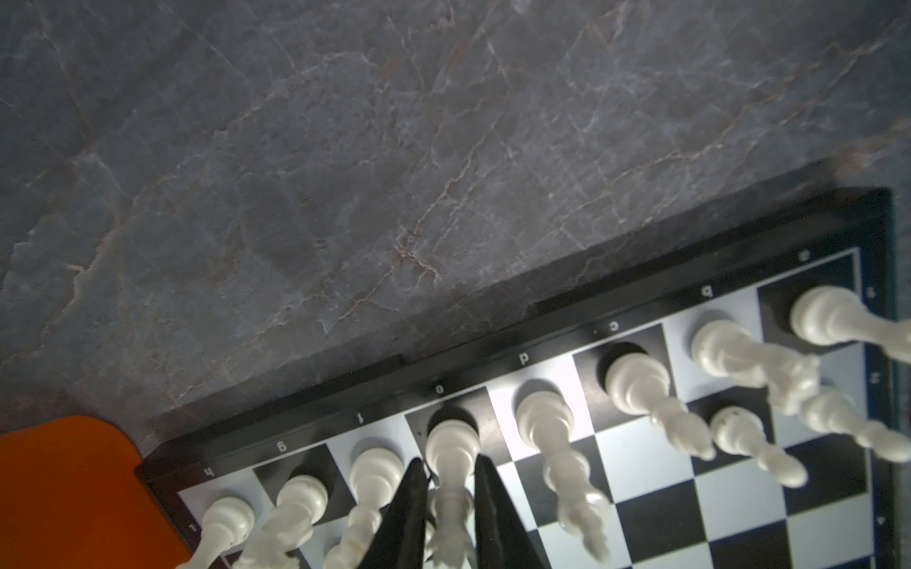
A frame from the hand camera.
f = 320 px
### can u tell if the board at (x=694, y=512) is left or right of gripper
Right

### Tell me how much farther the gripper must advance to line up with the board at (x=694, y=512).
Approximately 1.3 cm

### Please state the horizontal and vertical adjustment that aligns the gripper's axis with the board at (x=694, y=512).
Right by 9.6 cm, down by 4.2 cm

